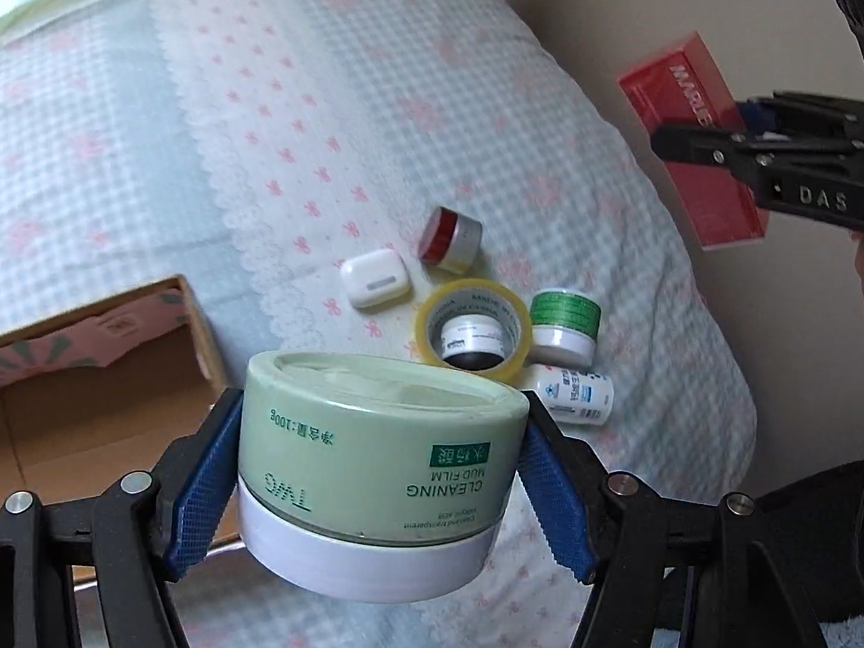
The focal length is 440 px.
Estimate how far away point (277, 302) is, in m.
0.37
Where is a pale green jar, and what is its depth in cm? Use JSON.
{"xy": [373, 475], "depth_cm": 7.1}
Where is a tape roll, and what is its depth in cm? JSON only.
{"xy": [473, 328], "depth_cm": 35.8}
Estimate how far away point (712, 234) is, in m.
0.19
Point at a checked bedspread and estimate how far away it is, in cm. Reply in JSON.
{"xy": [96, 132], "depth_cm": 36.8}
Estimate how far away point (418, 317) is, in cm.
36.4
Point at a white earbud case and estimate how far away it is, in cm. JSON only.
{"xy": [373, 279], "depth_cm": 37.9}
